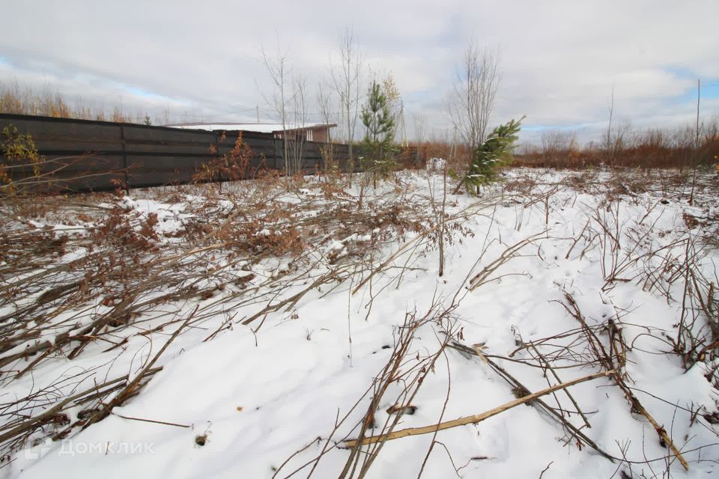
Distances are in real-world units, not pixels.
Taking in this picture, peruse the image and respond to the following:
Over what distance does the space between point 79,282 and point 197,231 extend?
154cm

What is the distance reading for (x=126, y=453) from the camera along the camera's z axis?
3.79 feet

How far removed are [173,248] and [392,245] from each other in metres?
2.40

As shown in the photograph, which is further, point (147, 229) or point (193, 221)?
point (193, 221)

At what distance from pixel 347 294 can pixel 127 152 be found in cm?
648

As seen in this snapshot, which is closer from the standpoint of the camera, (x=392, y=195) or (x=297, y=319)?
(x=297, y=319)

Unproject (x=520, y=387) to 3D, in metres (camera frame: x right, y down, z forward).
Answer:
(0.84, 0.77, 1.53)

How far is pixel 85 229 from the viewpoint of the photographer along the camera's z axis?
337 cm

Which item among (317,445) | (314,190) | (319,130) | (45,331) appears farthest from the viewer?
(319,130)

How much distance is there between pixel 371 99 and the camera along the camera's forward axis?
874 centimetres

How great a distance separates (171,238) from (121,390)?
8.94 feet

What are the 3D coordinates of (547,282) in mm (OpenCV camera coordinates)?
(1671, 382, 2617)

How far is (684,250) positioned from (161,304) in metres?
5.01

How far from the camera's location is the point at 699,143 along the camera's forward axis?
11.0m

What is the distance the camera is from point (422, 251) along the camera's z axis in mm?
3316

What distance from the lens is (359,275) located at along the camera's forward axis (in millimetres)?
2805

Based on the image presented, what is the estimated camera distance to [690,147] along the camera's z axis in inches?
420

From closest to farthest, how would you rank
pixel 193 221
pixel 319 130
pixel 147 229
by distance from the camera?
pixel 147 229 < pixel 193 221 < pixel 319 130

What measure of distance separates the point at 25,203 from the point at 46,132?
98.6 inches

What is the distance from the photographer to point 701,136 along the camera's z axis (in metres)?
10.9

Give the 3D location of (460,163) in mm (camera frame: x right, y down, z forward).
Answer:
(3463, -2613, 10141)

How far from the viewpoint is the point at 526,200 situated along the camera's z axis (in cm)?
583
